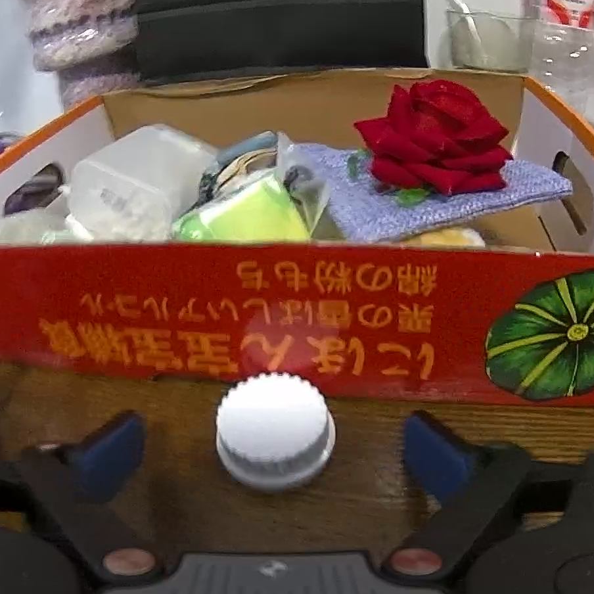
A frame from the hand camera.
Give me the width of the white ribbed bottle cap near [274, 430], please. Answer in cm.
I'd estimate 4.0 cm.
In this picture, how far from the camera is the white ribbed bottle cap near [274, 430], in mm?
I'd say 153 mm.
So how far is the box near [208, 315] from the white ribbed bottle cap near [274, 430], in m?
approx 0.043 m
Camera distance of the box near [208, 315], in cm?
Roughly 16.1 cm from the viewpoint.
